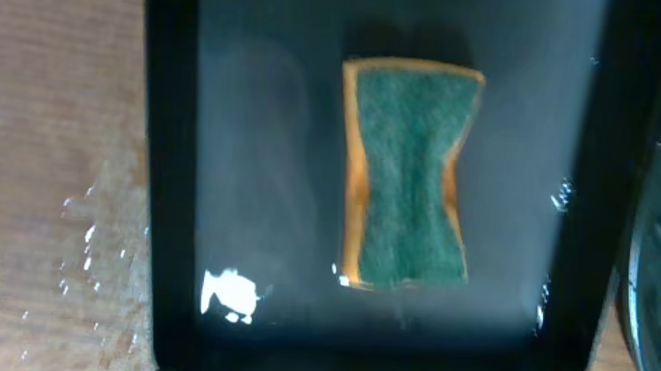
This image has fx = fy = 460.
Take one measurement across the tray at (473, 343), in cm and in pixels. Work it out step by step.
Physical size: about 19.3 cm
Edge pixels: (151, 191), (630, 191)
Size in pixels = 630 - 151 = 479 px
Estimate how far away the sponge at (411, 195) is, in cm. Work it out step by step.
Physical size: about 8.8 cm
Edge pixels: (411, 283), (413, 60)
Size in pixels = sqrt((413 - 411)^2 + (283 - 60)^2) = 223 px
Distance = focal length * physical size / size in pixels = 460 * 8.8 / 223 = 18.2 cm
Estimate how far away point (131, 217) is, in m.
0.201
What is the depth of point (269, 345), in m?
0.224
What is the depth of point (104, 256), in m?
0.204
